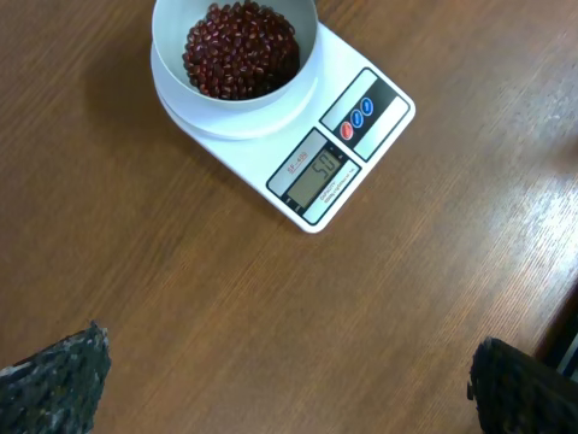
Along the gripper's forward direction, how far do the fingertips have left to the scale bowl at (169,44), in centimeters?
around 25.2 cm
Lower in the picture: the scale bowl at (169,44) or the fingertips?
the fingertips
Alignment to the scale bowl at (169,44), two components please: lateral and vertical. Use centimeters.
9.7 cm to the left, 6.1 cm up
